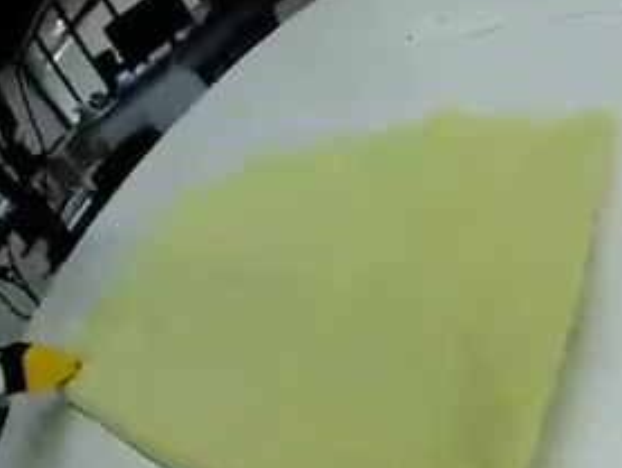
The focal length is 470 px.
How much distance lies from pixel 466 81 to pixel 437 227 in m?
0.16

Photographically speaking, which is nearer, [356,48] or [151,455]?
[151,455]

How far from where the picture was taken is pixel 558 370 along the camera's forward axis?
4.95 inches

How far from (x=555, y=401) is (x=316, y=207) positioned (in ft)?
0.58

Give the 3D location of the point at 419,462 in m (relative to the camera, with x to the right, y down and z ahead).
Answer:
(0.029, 0.069, 0.128)

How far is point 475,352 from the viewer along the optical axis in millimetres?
143

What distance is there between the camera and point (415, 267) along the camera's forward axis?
18.6 cm

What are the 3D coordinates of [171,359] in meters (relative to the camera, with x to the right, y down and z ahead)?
(-0.083, 0.066, 0.254)

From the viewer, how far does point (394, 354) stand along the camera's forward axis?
0.533ft

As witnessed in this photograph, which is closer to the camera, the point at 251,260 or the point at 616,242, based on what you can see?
the point at 616,242

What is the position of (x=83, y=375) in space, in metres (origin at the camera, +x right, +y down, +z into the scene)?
(-0.186, 0.097, 0.328)

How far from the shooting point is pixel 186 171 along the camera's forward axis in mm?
521

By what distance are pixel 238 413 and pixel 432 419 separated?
92mm

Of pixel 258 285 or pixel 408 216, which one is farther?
pixel 258 285

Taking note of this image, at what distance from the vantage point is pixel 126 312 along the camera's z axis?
0.34 meters

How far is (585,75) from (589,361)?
0.19m

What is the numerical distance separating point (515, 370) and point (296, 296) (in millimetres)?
114

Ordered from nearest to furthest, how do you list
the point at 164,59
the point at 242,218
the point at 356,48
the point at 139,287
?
the point at 242,218 → the point at 139,287 → the point at 356,48 → the point at 164,59

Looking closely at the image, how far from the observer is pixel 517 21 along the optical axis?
347 millimetres

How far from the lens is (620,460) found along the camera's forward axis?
97 mm

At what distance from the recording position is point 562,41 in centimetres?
28.2

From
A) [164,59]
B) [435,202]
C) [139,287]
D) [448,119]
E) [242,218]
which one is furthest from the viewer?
[164,59]

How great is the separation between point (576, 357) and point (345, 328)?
0.298ft
